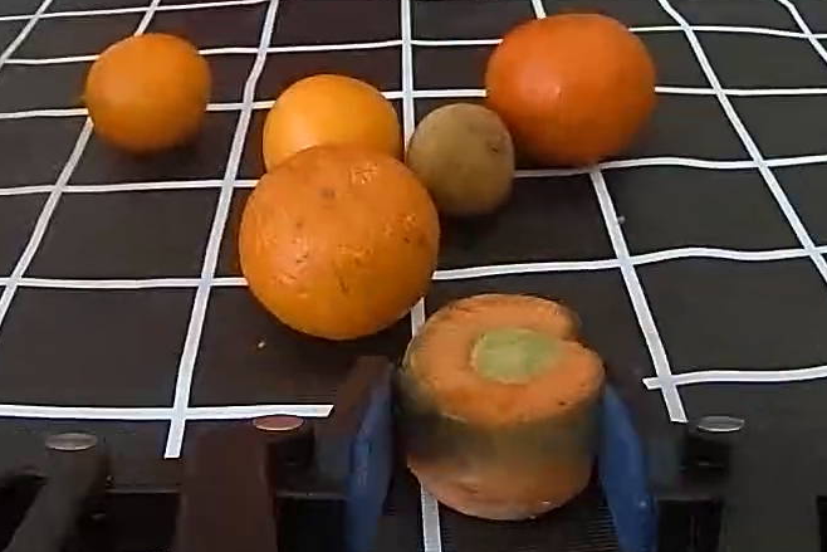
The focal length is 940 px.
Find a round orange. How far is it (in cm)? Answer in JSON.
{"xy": [341, 233], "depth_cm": 16.7}
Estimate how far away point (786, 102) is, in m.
0.268
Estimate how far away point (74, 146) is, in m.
0.240
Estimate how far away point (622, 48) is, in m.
0.223
